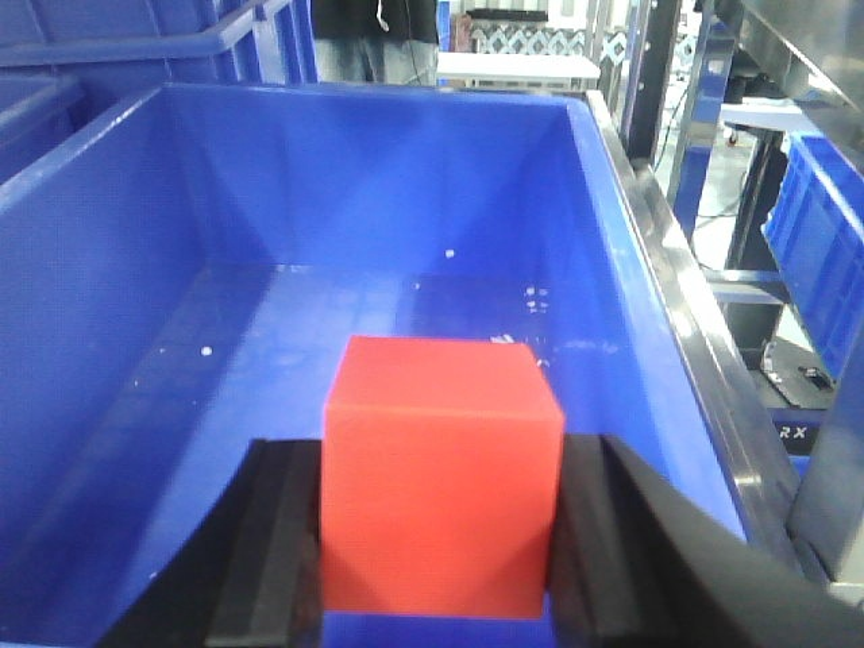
Input: Tell me if the red block would slide into a 2 centimetres opening without touching the sides.
Output: no
Input: Depth estimate for the red block, please. A rough figure will do. Reply in plain English.
Output: 10 centimetres.
